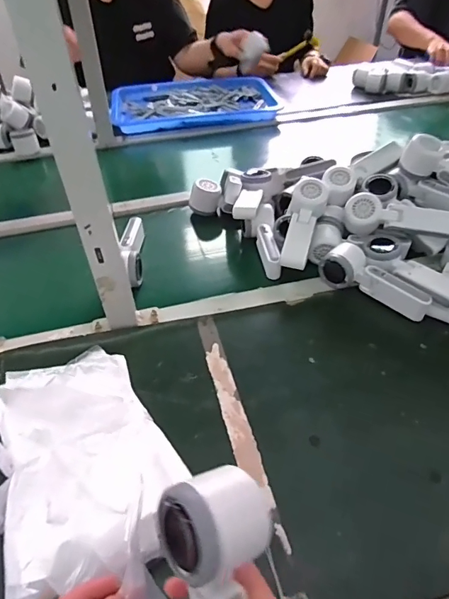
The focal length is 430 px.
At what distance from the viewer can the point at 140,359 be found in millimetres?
575

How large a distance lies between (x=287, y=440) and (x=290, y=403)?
5.0cm

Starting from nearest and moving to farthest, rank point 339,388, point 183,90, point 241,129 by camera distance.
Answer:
point 339,388, point 241,129, point 183,90

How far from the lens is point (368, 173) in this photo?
756 millimetres

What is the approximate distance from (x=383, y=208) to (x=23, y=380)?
0.579 meters

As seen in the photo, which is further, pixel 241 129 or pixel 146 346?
pixel 241 129

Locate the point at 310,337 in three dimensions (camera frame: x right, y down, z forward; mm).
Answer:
(120, 53, 600)

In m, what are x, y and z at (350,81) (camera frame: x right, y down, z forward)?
(0.415, -0.718, 1.438)

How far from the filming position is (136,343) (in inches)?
23.40

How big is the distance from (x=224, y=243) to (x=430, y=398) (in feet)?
1.606

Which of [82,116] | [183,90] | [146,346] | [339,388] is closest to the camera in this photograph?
[339,388]

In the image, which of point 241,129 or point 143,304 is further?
point 241,129

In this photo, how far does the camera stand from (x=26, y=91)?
1.031m

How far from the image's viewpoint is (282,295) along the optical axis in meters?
0.672

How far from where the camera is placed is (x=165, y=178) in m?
1.210

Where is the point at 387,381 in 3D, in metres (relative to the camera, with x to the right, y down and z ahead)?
(0.208, 0.104, 0.546)

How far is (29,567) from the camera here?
1.219 feet

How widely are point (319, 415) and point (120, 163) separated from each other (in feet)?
3.020

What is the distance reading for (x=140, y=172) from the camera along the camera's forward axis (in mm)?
1189

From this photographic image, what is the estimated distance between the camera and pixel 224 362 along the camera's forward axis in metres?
0.582

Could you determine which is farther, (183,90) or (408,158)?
(183,90)

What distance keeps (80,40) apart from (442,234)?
2.904 ft

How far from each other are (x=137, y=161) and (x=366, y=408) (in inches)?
36.43
